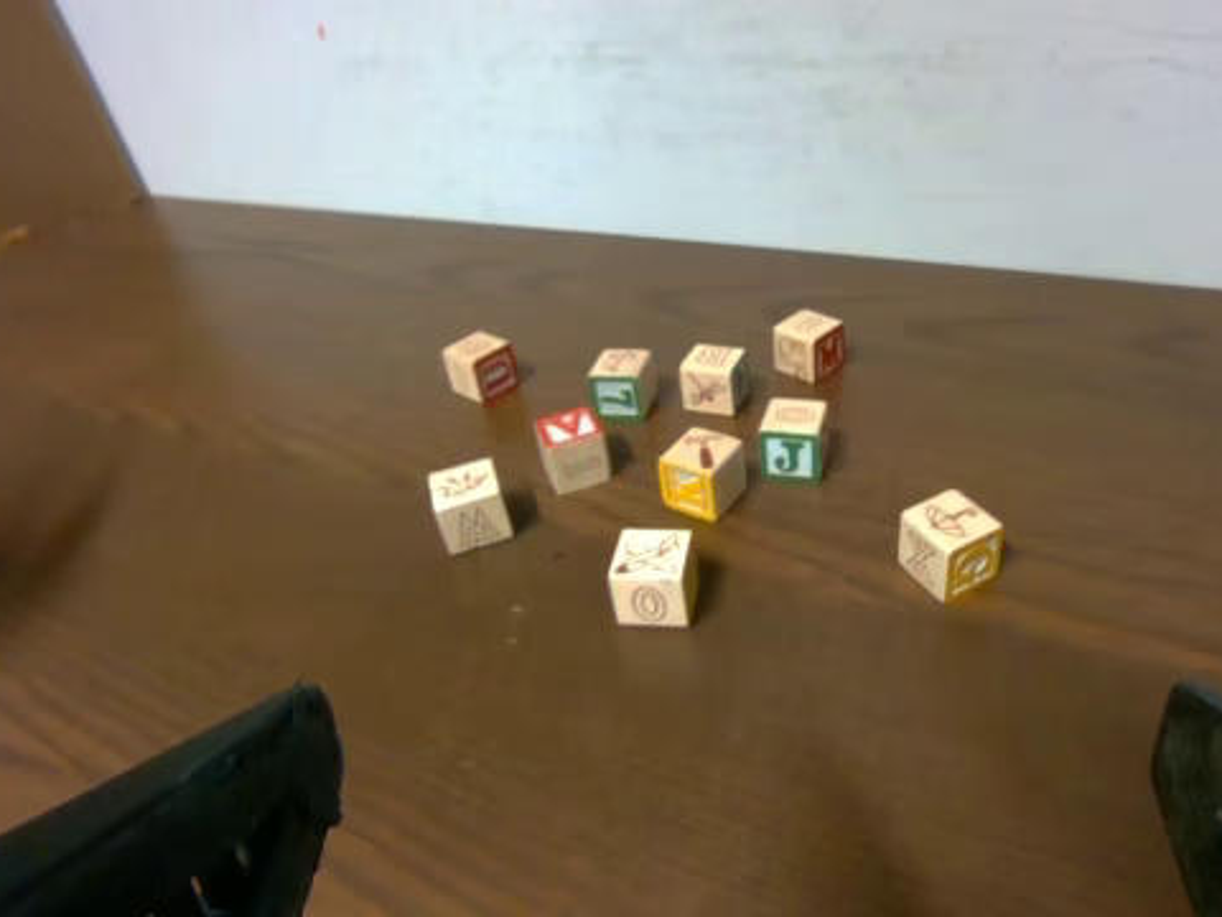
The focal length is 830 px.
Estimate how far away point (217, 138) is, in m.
0.835
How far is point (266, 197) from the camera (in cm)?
85.5
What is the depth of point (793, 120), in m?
0.584
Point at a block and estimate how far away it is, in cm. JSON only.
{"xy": [953, 533], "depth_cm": 33.5}
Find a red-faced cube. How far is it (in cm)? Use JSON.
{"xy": [482, 373], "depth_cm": 49.3}
